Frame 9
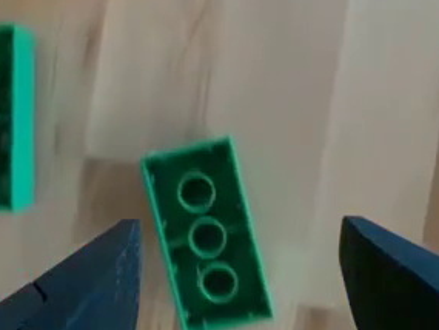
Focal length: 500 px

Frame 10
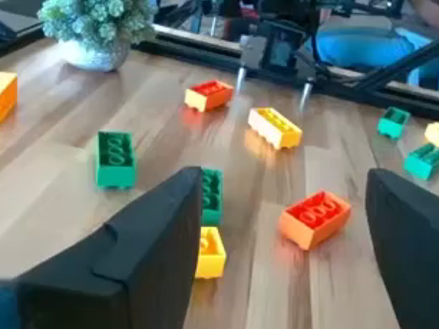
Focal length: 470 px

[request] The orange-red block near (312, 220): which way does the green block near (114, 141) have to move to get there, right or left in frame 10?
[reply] right
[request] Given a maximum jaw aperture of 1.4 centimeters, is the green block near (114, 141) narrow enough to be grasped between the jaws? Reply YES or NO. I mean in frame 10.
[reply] NO
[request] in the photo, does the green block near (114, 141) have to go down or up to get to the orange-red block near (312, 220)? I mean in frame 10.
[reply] down
